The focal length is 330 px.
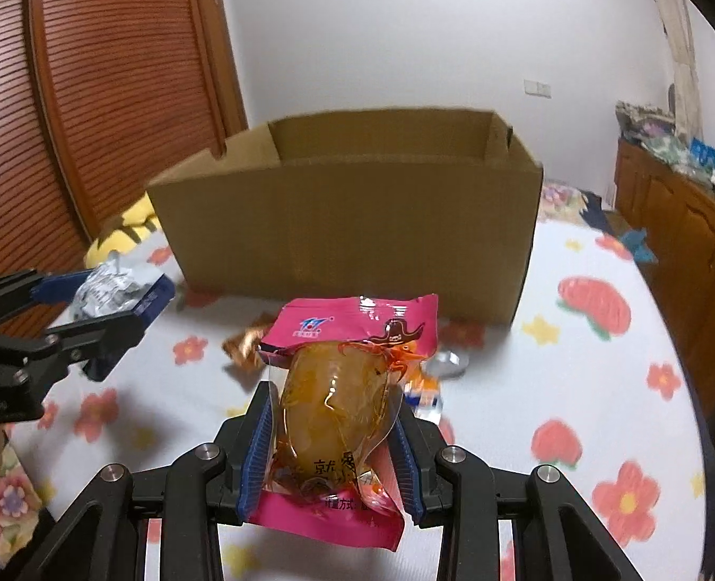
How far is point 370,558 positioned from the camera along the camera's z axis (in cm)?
11.7

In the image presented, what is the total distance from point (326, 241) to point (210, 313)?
13.4 cm

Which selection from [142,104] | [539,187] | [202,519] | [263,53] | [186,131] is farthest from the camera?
[263,53]

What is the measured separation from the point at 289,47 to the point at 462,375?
2.26 m

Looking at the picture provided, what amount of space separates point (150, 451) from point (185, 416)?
0.119 ft

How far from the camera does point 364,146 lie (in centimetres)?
39.2

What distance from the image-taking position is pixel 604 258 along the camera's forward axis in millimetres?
279

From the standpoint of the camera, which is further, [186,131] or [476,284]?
[186,131]

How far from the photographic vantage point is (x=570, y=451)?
14.2 cm

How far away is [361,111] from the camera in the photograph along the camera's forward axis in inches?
14.38

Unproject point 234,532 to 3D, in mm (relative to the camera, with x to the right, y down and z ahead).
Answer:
(-62, 127, 127)

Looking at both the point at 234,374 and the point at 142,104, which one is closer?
the point at 234,374

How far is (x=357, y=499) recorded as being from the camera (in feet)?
0.29

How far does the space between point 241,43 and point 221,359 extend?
239.9 centimetres

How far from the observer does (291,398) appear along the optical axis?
0.10m

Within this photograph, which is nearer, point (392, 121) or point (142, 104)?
point (392, 121)

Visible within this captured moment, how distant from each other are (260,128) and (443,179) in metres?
0.32

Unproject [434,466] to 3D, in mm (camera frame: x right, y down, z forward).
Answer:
(20, 44, 72)

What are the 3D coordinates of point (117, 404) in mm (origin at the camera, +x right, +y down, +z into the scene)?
(-189, 89, 196)

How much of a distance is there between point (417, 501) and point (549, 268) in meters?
0.28

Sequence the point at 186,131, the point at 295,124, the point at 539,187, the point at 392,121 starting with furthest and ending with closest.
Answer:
the point at 186,131 → the point at 295,124 → the point at 392,121 → the point at 539,187

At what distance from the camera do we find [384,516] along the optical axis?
0.294 feet

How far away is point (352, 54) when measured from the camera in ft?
5.36
